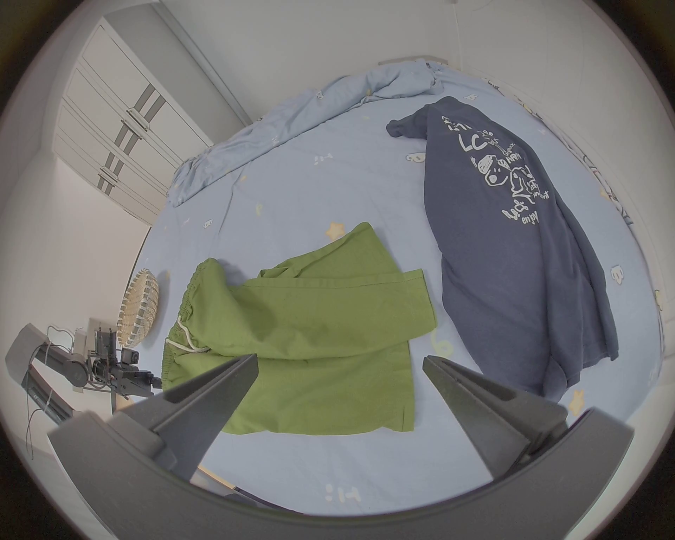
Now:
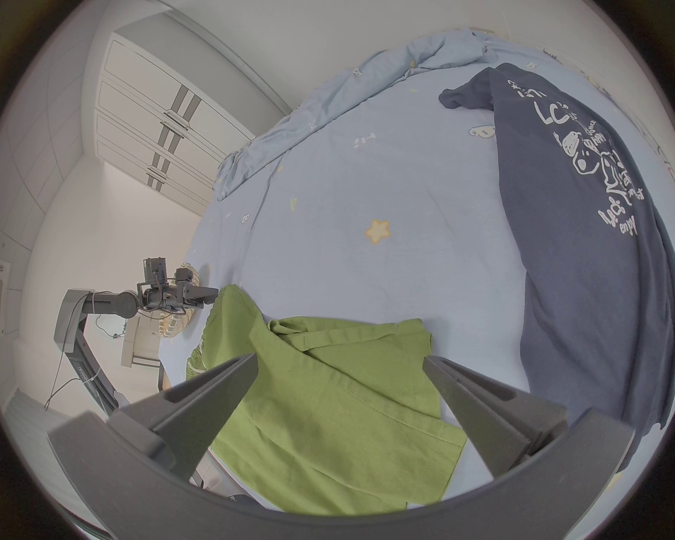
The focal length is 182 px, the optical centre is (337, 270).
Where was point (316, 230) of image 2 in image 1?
[282, 232]
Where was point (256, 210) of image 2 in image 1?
[220, 215]
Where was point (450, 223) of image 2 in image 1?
[387, 223]
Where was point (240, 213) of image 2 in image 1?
[202, 219]
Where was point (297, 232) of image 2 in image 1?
[265, 235]
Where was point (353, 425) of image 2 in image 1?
[329, 380]
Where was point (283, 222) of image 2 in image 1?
[250, 226]
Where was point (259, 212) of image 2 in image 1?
[224, 217]
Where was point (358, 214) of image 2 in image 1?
[318, 219]
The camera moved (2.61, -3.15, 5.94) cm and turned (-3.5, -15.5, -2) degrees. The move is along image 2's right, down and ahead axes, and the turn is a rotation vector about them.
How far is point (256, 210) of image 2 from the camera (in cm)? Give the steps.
Match in image 1: (220, 215)
Lens distortion: too large to triangulate
Depth by eye ~ 47.7 cm
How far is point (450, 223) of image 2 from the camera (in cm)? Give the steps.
Match in image 1: (387, 223)
Lens distortion: too large to triangulate
Depth by eye ~ 17.6 cm
